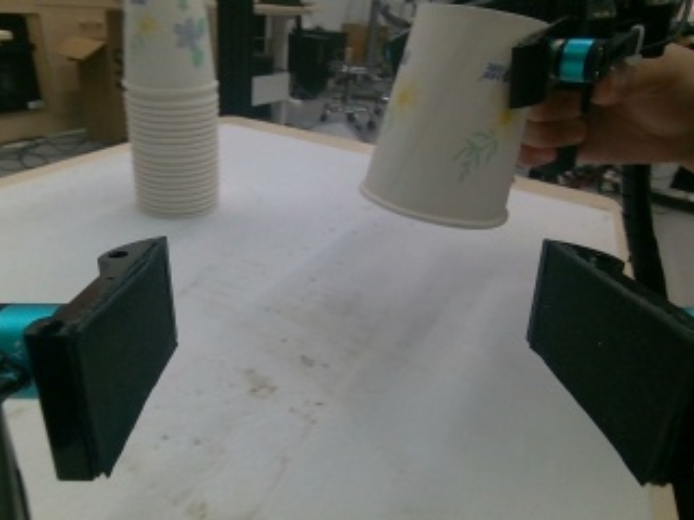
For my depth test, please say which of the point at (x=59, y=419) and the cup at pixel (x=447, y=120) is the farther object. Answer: The cup at pixel (x=447, y=120)
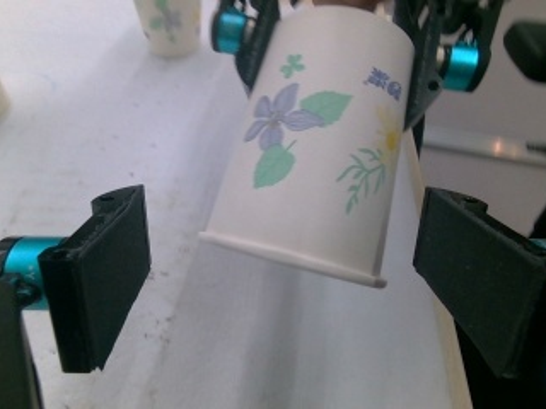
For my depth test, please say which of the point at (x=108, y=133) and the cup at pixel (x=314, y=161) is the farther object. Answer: The point at (x=108, y=133)
